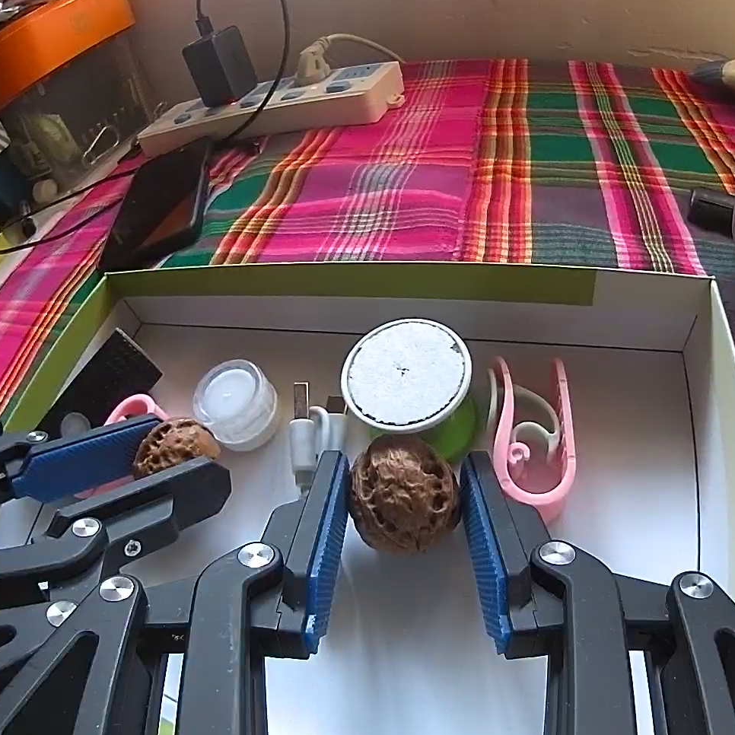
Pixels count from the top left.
distance from camera to the box at x=405, y=717 (cm): 9
lens-to-walnut at x=405, y=494 distance (cm): 10
line length the box at x=405, y=717 to the walnut at x=405, y=494 (cm): 6
